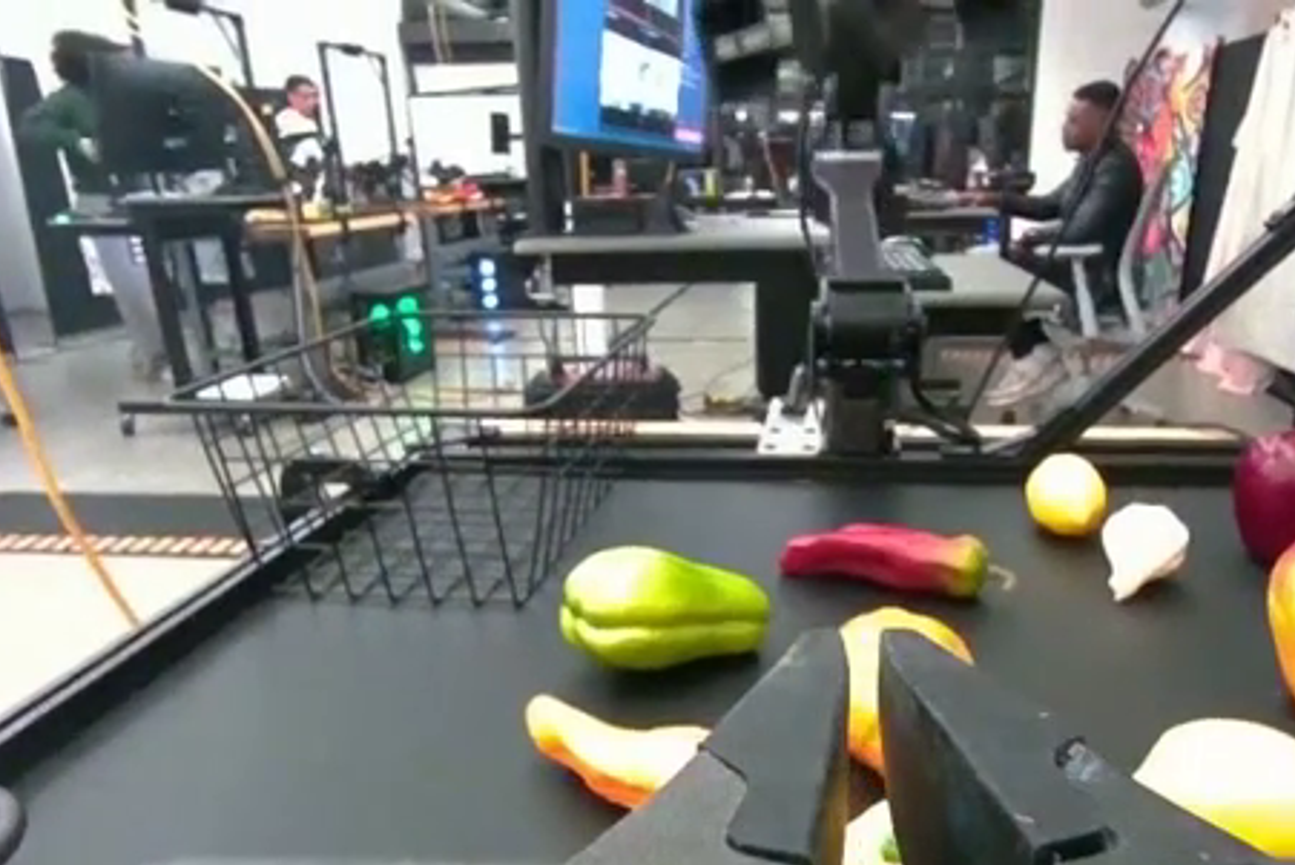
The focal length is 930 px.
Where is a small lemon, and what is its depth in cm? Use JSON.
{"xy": [1066, 489], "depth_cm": 62.1}
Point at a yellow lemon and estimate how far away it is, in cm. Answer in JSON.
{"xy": [1233, 771], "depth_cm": 31.4}
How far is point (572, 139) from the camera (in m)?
1.268
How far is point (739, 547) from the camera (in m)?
0.617
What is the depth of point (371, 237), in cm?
509.9
